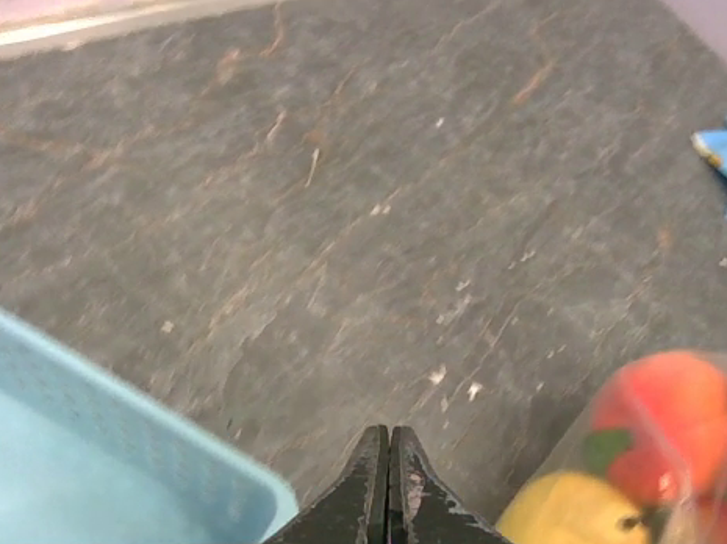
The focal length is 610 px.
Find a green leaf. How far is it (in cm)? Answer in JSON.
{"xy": [602, 446], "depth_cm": 28.6}
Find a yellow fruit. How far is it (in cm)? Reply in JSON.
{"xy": [568, 516], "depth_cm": 27.2}
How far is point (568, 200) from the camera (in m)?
0.476
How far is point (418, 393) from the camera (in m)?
0.366
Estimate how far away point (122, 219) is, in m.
0.364
